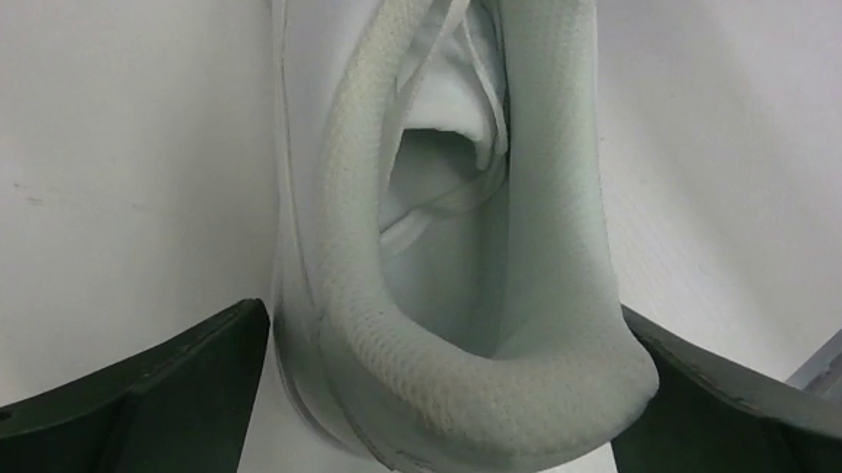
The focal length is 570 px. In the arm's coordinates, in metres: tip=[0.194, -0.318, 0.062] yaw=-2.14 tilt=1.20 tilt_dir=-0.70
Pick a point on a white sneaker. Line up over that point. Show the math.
White sneaker: at (436, 386)
Spot straight below the gripper: (381, 339)
Gap right in the picture ~ -0.016 m (measured in the arm's xy plane; from this camera angle, the point appears right of the landing spot)
Gap up in the picture ~ -0.022 m
Picture right, in the arm's axes = (cos(yaw), sin(yaw)) = (cos(-2.14), sin(-2.14)) = (-0.539, -0.842)
Picture up, in the arm's axes = (-sin(yaw), cos(yaw)) = (0.842, -0.539)
Move = gap right * picture right + gap up * picture up = -0.016 * (-0.539, -0.842) + (-0.022) * (0.842, -0.539) = (-0.010, 0.025) m
Goal = tip + move = (0.194, -0.318) + (-0.010, 0.025) = (0.184, -0.293) m
Length of the move = sqrt((-0.010)**2 + 0.025**2) = 0.027 m
Lined up before moving (within 0.02 m)? 0.027 >= 0.02, so no
